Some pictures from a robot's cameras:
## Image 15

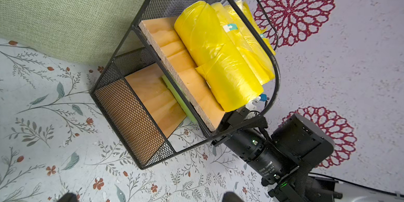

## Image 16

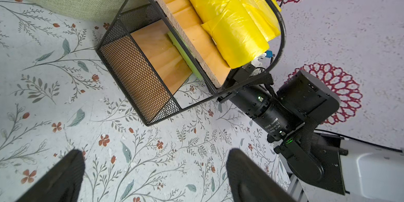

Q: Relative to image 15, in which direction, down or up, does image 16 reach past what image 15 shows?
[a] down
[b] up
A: [a]
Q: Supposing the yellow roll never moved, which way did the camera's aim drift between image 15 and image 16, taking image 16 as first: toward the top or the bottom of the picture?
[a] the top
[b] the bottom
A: [a]
